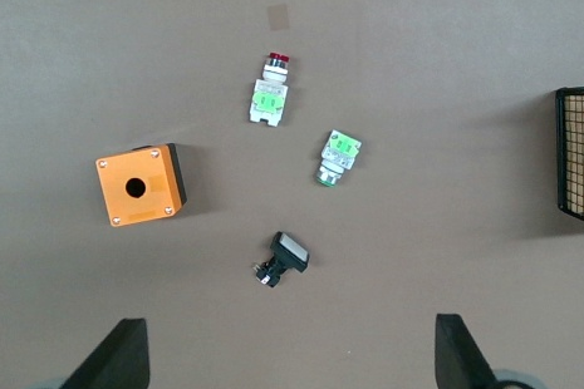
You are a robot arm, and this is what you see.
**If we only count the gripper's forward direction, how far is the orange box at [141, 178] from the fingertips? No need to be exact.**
364 mm

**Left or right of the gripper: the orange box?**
Left

